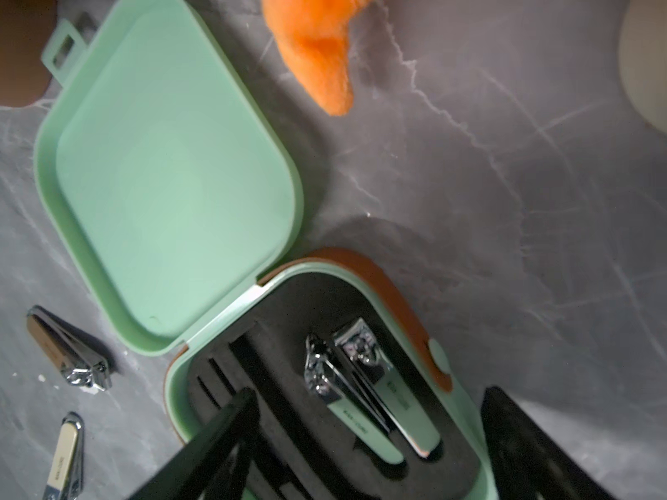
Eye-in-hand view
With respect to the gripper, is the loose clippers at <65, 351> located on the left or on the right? left
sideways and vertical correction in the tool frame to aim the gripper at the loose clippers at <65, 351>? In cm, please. 14.9 to the left; 2.1 down
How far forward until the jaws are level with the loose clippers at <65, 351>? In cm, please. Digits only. 4.2
